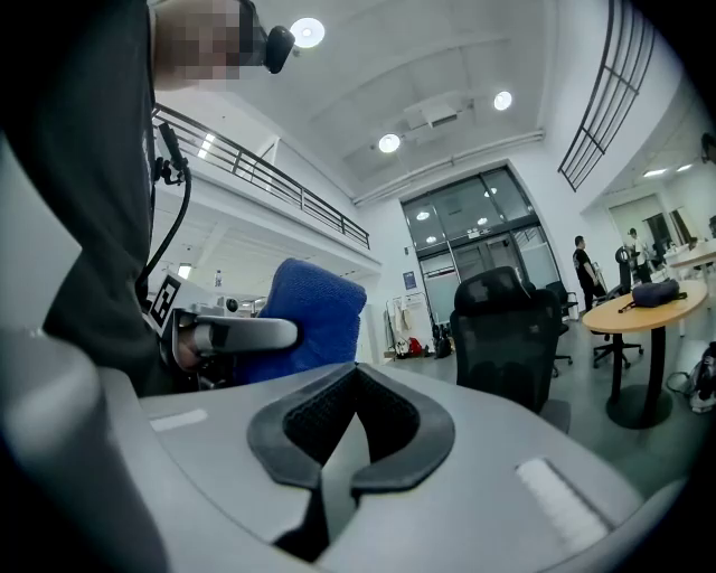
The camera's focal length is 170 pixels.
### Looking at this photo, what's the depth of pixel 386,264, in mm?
Around 4619 mm.

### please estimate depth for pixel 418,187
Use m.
Roughly 4.31 m.

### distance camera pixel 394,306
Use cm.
Looks like 414 cm.

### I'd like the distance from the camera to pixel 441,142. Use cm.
Roughly 352 cm from the viewpoint.

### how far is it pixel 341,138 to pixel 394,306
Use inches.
I'd say 169 in.

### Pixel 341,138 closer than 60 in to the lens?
no

